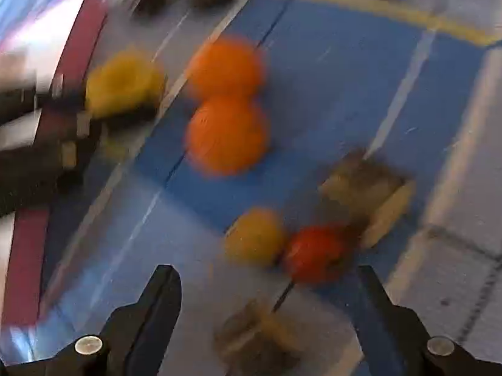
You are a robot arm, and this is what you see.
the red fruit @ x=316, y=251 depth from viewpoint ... 0.15 m
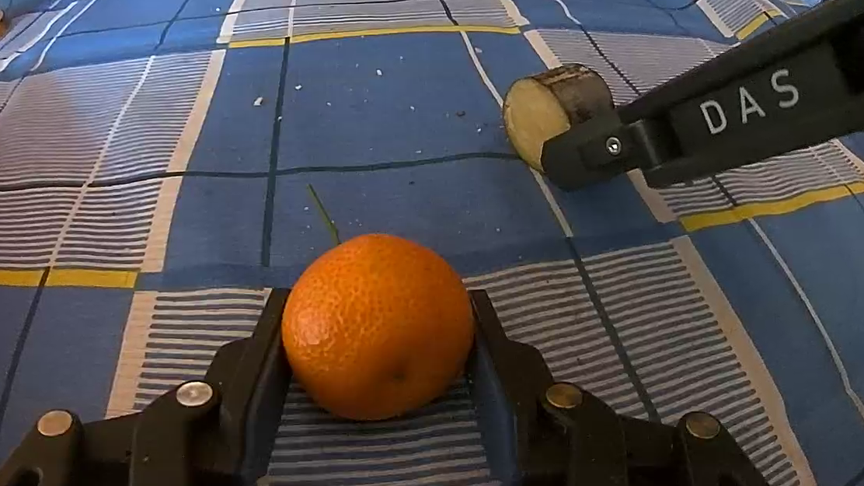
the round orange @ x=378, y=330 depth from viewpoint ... 0.09 m
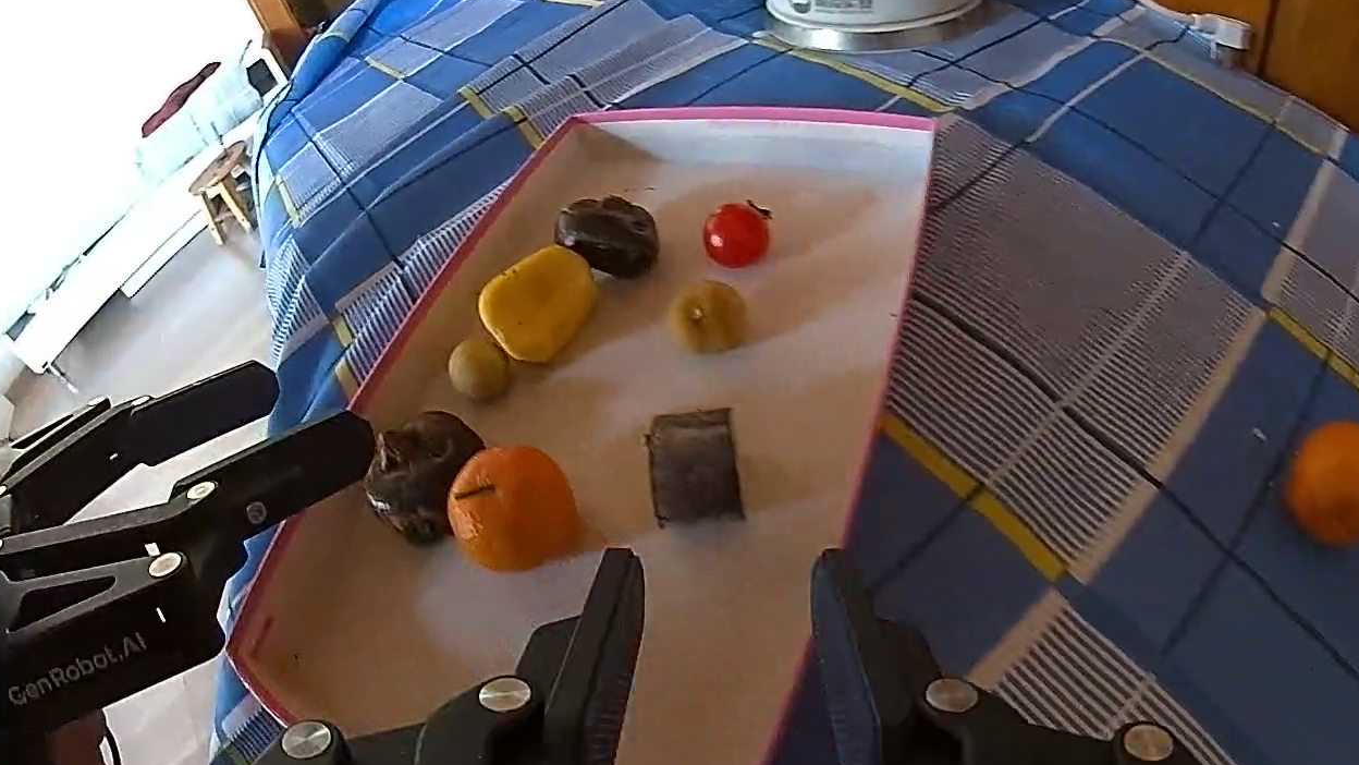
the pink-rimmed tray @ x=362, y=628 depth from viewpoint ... 0.20 m
